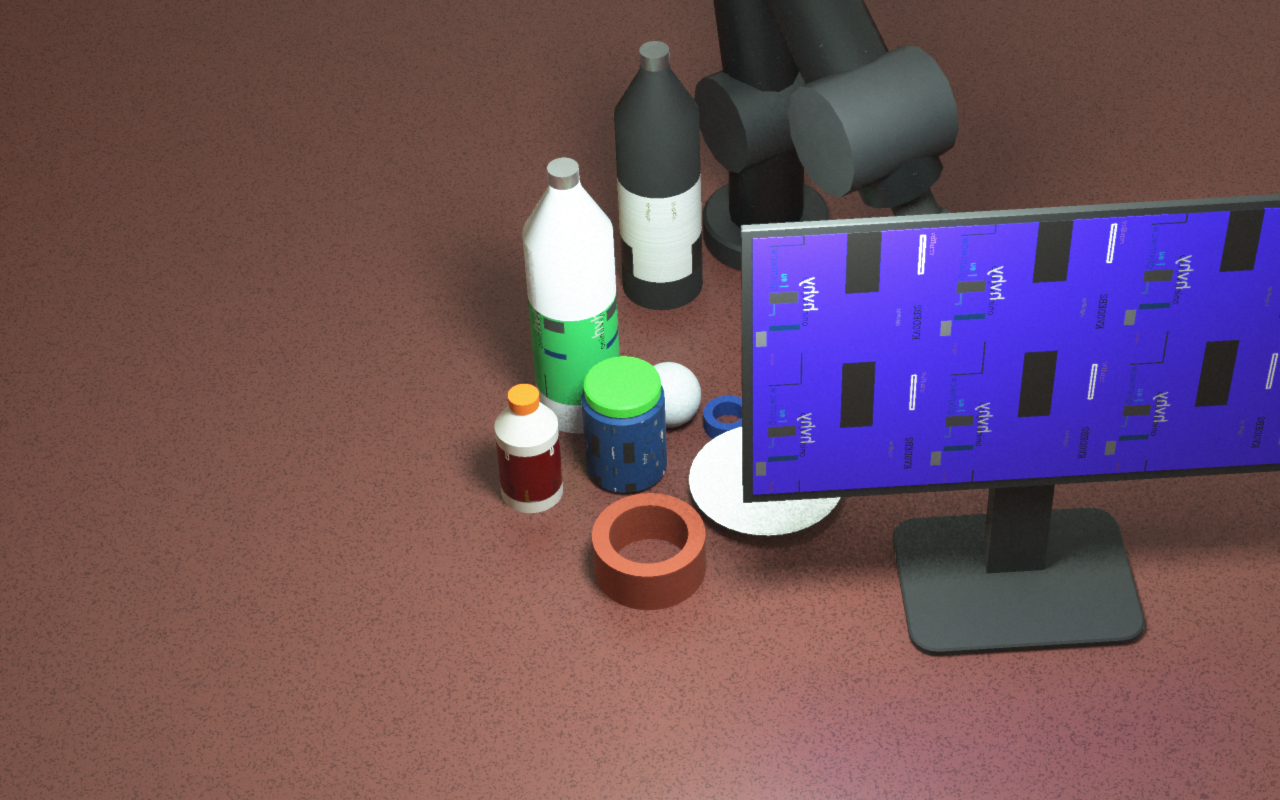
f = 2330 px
is the camera less than 5 m away from the jar near [624, 424]
(yes/no) Yes.
Nearer to camera: the monitor near [1011, 390], or the bottle near [659, 185]? The monitor.
Estimate the camera's range to the spot at [171, 105]. I need it in m. Roughly 2.82 m.
does the camera sit more than 1 m from the spot at [520, 481]
(yes/no) Yes.
The spot at [821, 274] vs the spot at [728, 379]: is the first one nearer the camera? (yes/no) Yes.
Depth-wise, the spot at [729, 250] or the spot at [874, 434]: which comes first? The spot at [874, 434].
